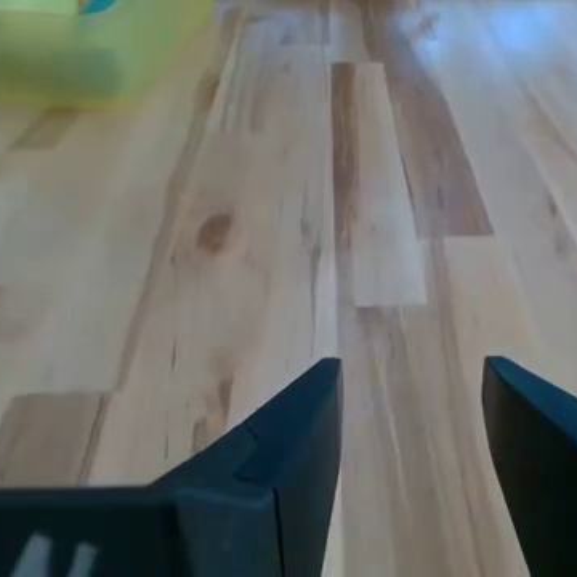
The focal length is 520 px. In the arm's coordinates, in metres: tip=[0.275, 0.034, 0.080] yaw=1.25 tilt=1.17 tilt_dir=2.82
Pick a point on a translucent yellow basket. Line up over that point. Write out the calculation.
Translucent yellow basket: at (13, 53)
Where the gripper would land: (396, 541)
Gap right in the picture ~ -0.242 m
Gap up in the picture ~ 0.283 m
Picture right, in the arm's axes = (cos(yaw), sin(yaw)) = (cos(1.25), sin(1.25)) = (0.315, 0.949)
Picture up, in the arm's axes = (-sin(yaw), cos(yaw)) = (-0.949, 0.315)
Move = gap right * picture right + gap up * picture up = -0.242 * (0.315, 0.949) + 0.283 * (-0.949, 0.315) = (-0.345, -0.141) m
New position = tip + move = (0.275, 0.034) + (-0.345, -0.141) = (-0.070, -0.107) m
Length of the move = sqrt((-0.345)**2 + (-0.141)**2) = 0.373 m
Lined up to begin with (within 0.02 m)? 0.373 >= 0.02, so no
